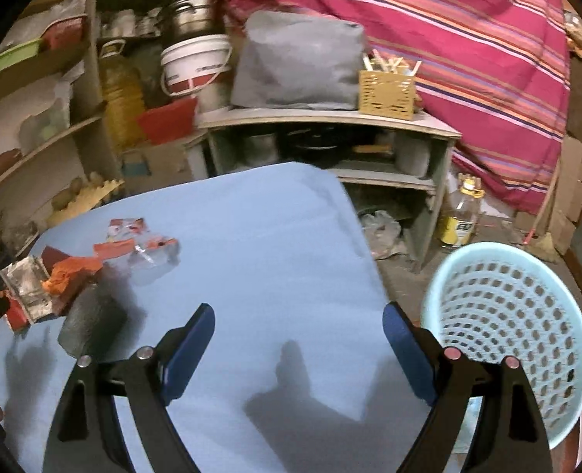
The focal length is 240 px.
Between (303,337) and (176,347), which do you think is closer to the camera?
(176,347)

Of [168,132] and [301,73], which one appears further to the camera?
[168,132]

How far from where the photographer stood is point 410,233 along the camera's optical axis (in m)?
0.880

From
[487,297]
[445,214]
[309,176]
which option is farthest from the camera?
[445,214]

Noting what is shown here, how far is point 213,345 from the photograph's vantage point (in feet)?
0.568

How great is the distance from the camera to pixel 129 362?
0.193 ft

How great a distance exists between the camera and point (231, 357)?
0.164 m

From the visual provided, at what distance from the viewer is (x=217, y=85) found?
753mm

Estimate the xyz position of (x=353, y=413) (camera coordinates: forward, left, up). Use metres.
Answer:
(0.122, -0.041, -0.117)

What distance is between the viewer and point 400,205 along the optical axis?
2.966ft

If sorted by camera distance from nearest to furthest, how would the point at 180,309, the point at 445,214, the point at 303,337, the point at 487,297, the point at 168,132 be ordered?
the point at 303,337
the point at 180,309
the point at 487,297
the point at 168,132
the point at 445,214

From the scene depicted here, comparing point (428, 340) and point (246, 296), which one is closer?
point (428, 340)

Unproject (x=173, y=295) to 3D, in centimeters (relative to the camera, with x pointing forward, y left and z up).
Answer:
(21.7, 12.0, -6.0)

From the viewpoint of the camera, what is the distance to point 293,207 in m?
0.321

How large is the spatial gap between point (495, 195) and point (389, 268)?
80.4cm

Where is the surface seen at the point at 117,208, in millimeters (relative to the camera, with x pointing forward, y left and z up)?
(374, 340, 55)

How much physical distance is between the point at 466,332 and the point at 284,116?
641mm

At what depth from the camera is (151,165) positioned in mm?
641

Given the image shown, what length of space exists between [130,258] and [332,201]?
30.1cm

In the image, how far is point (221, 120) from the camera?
2.132 feet

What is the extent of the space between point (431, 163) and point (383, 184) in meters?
0.177

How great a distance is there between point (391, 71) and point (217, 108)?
64.9cm

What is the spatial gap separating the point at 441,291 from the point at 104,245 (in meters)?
0.356
